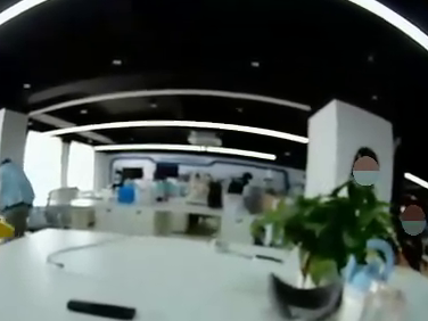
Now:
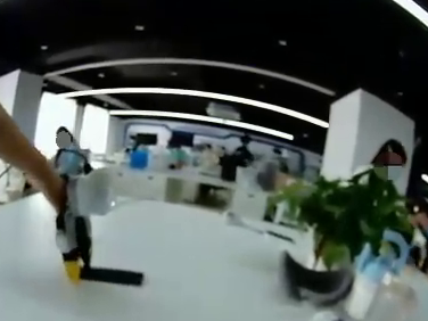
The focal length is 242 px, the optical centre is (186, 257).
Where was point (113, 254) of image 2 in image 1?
[105, 290]
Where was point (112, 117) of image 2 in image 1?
[97, 153]
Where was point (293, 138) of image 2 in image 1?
[275, 157]
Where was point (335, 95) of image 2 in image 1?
[311, 109]
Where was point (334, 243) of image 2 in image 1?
[320, 258]
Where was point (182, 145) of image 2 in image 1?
[168, 176]
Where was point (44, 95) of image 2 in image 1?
[30, 133]
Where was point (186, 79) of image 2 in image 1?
[166, 109]
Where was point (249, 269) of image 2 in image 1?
[240, 295]
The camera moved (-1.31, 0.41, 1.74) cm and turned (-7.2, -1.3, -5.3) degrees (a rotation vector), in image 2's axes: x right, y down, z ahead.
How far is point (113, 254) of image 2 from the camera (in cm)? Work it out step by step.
Match in image 1: (105, 290)
Lens distortion: small
Corrected for the turn = (105, 290) rotated by (7.2, 1.3, 5.3) degrees = (110, 252)
Shift in x = 110 - 113 = -3 px, too small to triangulate
Depth ~ 55.4 cm
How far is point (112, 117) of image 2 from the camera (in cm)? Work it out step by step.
Match in image 1: (97, 153)
Lens distortion: too large to triangulate
Depth ~ 481.9 cm
